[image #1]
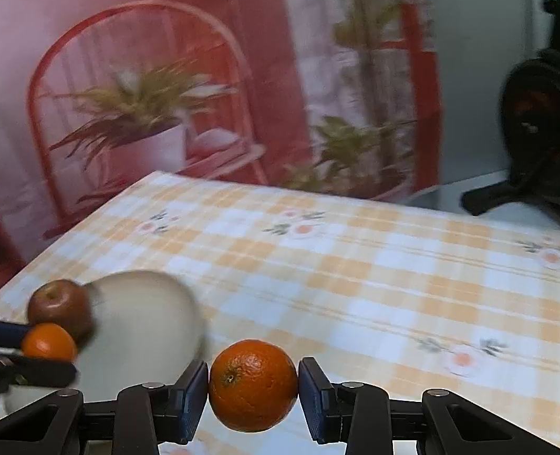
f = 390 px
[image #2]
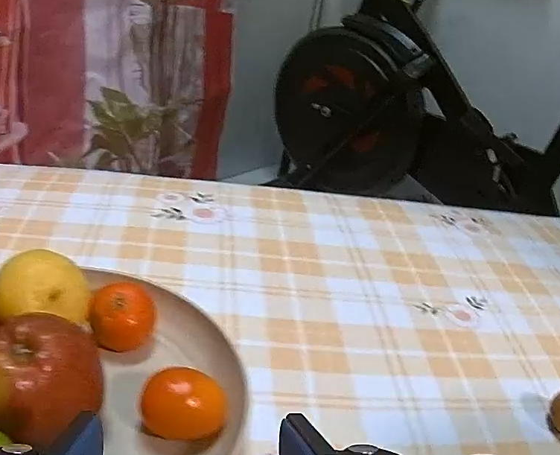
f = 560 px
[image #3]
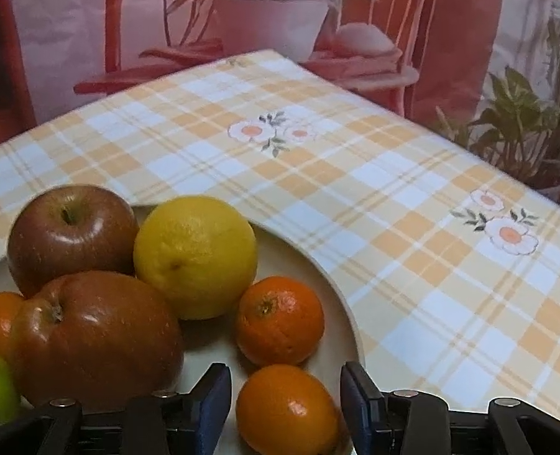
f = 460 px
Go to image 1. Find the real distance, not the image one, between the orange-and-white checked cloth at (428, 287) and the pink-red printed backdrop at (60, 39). 656 millimetres.
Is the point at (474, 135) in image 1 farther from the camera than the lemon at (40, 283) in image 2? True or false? True.
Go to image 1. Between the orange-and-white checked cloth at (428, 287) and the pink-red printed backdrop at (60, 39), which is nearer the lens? The orange-and-white checked cloth.
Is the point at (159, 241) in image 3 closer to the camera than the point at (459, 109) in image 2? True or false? True.
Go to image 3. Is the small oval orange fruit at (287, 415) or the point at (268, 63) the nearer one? The small oval orange fruit at (287, 415).
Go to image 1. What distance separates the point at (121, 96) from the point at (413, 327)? 600 millimetres.
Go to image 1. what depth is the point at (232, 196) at 537 millimetres.
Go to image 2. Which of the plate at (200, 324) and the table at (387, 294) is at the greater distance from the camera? The table.
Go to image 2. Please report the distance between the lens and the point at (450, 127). 1322 millimetres.
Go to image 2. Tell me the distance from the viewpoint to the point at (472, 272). 467 millimetres.
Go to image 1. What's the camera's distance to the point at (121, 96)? 630 millimetres.
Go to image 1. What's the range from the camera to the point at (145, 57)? 618 millimetres.
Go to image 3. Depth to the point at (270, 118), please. 396 millimetres.
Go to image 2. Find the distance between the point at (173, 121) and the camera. 1019 millimetres.
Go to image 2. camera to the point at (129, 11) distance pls 831 millimetres.
